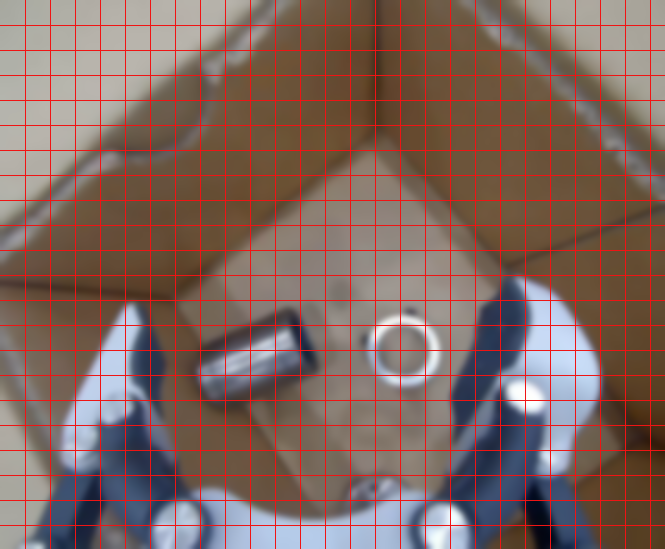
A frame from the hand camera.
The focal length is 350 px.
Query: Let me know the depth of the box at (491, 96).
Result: 6.1 inches
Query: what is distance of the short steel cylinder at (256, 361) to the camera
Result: 8.6 inches
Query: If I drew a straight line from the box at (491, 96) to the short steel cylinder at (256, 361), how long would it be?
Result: 7.5 inches
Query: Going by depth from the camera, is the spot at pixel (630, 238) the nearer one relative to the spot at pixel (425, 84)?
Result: yep
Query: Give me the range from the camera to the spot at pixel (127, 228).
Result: 7.0 inches
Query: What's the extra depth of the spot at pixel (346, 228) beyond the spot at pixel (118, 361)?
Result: 7.2 inches
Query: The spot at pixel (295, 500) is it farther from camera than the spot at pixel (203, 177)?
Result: yep
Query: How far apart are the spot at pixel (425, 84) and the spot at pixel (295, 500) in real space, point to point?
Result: 10.9 inches
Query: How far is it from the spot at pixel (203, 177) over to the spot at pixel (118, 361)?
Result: 4.8 inches
